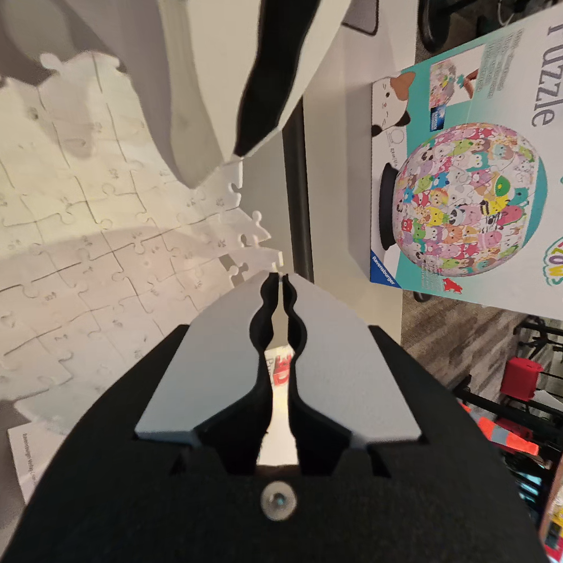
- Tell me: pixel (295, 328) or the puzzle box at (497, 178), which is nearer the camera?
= pixel (295, 328)
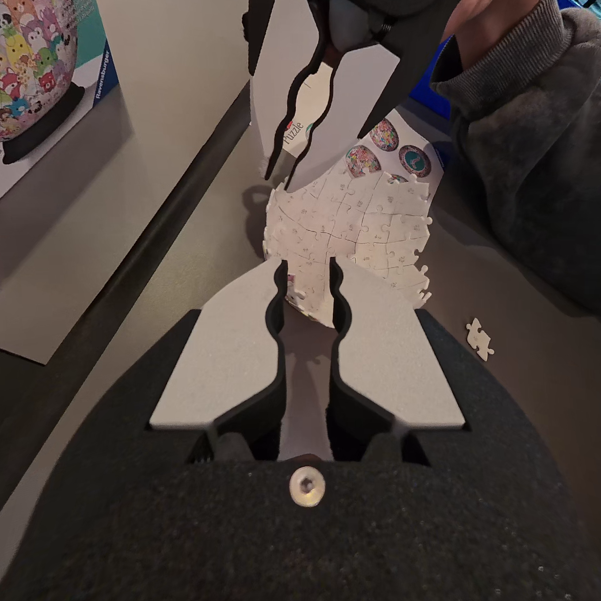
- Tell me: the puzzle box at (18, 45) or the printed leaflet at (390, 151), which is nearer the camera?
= puzzle box
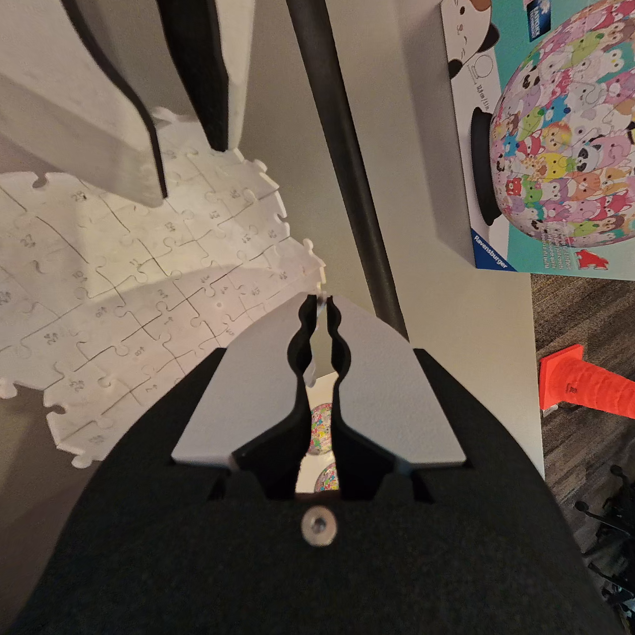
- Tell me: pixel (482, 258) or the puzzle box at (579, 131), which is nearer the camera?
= puzzle box at (579, 131)
